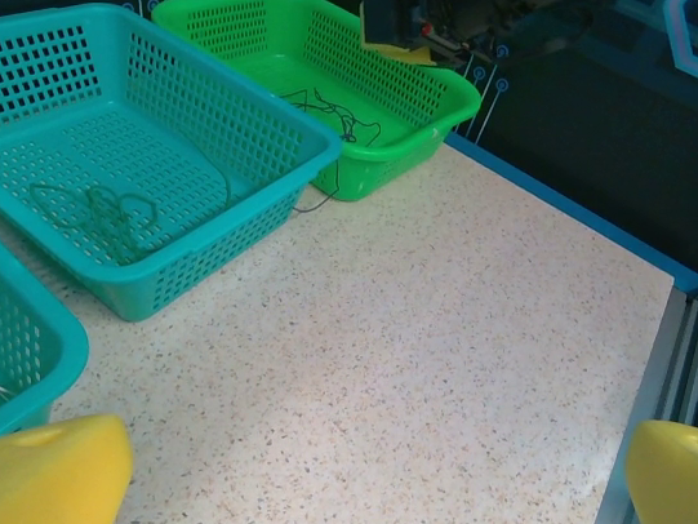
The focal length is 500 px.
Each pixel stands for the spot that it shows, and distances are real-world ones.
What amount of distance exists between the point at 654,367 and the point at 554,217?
22.2cm

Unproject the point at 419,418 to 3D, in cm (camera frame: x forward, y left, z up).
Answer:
(40.8, -5.8, -12.8)

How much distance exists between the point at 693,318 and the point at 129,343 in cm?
60.6

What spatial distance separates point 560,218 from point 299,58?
1.484 ft

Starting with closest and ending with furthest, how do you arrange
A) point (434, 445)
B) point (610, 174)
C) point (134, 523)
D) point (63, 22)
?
point (134, 523)
point (434, 445)
point (63, 22)
point (610, 174)

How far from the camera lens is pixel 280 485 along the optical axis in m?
0.35

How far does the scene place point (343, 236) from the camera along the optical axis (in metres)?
0.54

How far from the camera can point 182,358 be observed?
405 mm

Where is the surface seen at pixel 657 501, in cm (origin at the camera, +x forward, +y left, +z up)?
(8.2, -5.2, -4.1)

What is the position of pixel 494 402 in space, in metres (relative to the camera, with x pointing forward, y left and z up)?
(0.432, -0.127, -0.122)

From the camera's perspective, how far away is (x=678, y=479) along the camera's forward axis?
77 millimetres

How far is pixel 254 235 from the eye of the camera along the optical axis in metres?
0.47

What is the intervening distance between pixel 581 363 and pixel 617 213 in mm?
283

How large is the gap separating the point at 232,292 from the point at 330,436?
0.16 m

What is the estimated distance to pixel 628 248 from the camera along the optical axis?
642 mm

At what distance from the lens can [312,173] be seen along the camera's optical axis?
0.44m

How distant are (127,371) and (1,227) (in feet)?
0.63

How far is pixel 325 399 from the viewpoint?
1.327ft

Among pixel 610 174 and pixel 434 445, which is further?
pixel 610 174

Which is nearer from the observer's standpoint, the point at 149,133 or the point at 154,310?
the point at 154,310

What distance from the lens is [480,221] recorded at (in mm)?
602

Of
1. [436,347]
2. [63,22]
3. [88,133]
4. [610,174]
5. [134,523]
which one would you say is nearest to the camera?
[134,523]

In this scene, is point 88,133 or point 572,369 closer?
point 572,369
